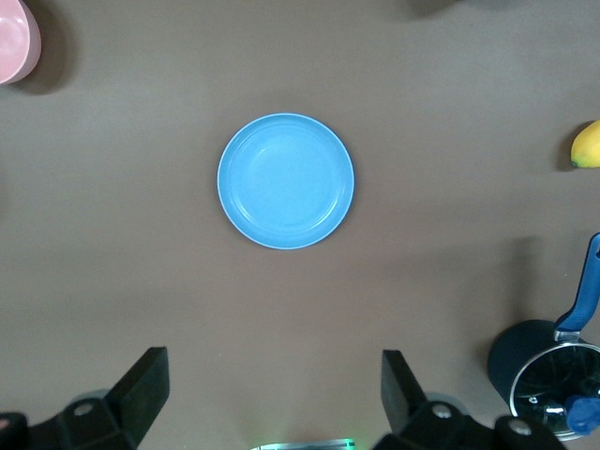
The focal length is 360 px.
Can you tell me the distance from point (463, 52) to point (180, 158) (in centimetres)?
43.9

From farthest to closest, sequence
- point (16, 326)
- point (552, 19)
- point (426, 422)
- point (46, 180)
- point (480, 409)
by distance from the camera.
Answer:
point (480, 409) > point (16, 326) > point (46, 180) > point (552, 19) > point (426, 422)

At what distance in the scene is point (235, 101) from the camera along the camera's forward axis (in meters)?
0.53

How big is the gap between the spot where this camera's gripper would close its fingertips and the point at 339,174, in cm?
40.7

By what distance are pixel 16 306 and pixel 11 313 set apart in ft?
0.06

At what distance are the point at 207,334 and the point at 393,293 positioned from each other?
1.042 ft

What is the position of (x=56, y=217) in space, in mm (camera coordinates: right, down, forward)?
(-384, -15, 562)

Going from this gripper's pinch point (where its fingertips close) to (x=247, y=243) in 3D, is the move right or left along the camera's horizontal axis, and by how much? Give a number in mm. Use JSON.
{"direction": "left", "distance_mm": 75}

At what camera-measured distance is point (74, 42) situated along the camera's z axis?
0.51 m

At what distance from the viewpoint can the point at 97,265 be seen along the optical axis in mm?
581

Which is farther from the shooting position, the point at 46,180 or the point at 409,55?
the point at 46,180

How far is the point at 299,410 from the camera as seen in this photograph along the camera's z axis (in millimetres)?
647

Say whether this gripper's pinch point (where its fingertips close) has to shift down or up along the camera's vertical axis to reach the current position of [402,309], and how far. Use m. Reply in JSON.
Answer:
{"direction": "down", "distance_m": 0.079}

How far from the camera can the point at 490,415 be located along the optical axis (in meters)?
0.65

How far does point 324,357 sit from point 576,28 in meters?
0.62

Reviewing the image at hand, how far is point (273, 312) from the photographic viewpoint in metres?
0.60

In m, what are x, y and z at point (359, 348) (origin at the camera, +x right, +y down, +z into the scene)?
(0.098, 0.208, 0.619)

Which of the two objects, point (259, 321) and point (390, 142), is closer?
point (390, 142)

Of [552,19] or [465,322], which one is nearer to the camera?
[552,19]

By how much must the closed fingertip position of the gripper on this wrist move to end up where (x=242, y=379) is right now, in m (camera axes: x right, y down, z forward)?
(-0.094, 0.207, 0.468)

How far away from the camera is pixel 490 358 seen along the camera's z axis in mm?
616

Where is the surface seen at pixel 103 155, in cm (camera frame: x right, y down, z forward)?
(-29.9, -10.7, 54.1)

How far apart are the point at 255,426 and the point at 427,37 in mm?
696

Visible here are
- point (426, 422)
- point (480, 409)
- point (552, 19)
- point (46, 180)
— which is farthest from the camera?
point (480, 409)

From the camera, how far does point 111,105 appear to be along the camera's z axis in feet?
1.72

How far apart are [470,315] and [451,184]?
0.23 m

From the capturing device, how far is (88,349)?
61.6 centimetres
